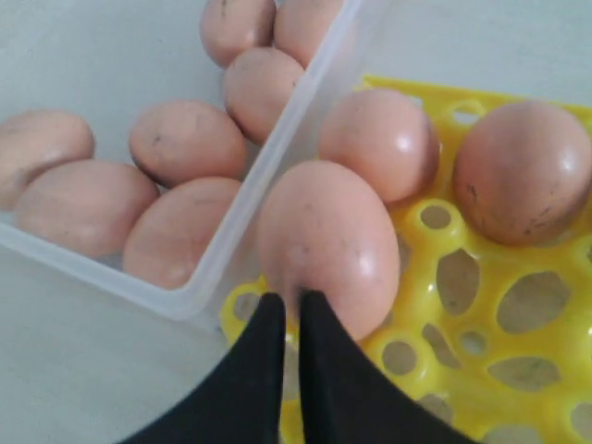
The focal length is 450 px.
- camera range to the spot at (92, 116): 10.5 inches
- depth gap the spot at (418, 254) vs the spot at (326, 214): 0.9 inches
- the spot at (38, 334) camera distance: 7.9 inches
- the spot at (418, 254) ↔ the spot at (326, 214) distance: 1.6 inches
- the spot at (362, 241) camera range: 4.9 inches
